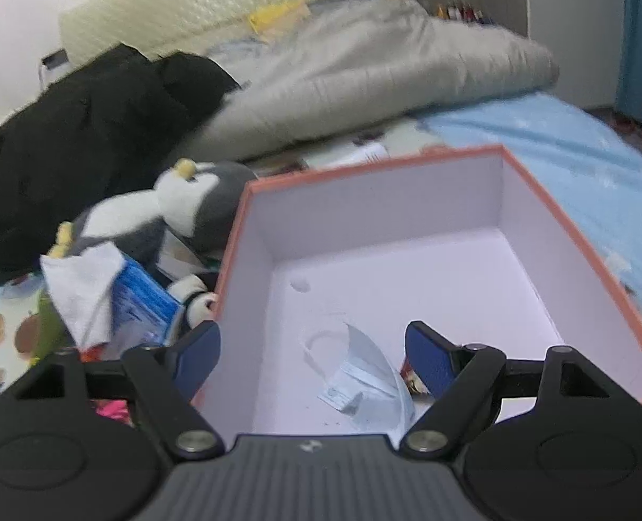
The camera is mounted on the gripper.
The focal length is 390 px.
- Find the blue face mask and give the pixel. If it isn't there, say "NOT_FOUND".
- (368, 375)
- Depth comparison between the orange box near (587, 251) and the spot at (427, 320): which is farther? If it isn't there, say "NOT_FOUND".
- The spot at (427, 320).
